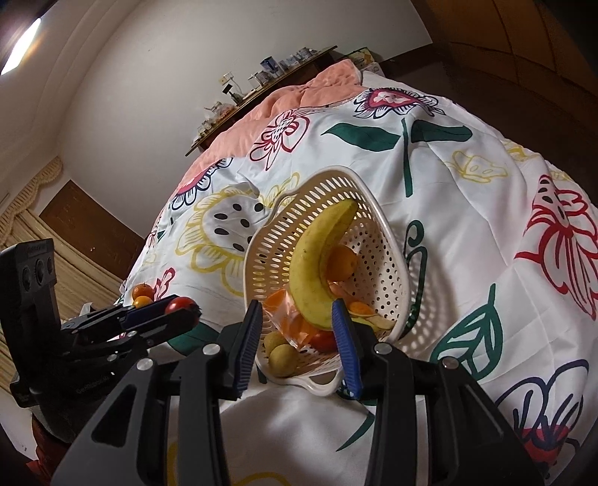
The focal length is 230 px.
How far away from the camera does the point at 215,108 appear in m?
2.302

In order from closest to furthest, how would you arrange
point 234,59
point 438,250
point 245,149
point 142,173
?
point 438,250, point 245,149, point 234,59, point 142,173

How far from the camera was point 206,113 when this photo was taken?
2.366 m

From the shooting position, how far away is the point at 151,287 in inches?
12.81

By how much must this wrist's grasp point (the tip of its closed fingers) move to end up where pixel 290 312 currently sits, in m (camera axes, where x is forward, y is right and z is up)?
(0.073, -0.007, -0.023)

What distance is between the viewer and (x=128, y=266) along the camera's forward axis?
3065 mm

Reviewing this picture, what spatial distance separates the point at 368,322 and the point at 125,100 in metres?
3.496

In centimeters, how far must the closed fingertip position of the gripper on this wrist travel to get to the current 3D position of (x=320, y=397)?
8.0

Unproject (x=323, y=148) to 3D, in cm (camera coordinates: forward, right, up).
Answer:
(34.7, 4.2, 15.8)

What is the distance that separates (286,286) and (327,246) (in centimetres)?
5.8

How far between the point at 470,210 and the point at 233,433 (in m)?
0.274

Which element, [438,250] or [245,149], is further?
[245,149]

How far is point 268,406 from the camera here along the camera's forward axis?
0.142 metres

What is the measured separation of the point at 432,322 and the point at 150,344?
0.196 metres

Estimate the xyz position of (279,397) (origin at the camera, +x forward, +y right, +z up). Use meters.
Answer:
(0.149, -0.014, -0.116)

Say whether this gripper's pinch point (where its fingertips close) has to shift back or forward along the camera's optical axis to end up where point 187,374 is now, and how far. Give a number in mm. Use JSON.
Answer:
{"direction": "back", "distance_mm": 68}

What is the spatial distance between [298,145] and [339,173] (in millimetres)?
247

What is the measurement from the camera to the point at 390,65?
2006 millimetres

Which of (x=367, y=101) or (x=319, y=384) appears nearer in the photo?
(x=319, y=384)

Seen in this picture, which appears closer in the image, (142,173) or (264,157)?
(264,157)

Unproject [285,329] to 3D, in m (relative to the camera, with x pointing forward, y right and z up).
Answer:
(0.200, -0.011, -0.075)

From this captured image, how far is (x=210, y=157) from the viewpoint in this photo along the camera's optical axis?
37.53 inches

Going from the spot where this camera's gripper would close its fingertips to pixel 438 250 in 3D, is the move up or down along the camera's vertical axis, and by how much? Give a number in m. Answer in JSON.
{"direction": "up", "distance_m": 0.034}

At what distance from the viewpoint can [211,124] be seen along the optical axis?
7.766ft

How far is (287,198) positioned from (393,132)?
0.208 m

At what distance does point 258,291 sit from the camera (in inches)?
9.92

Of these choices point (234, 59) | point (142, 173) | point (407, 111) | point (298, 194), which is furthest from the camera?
point (142, 173)
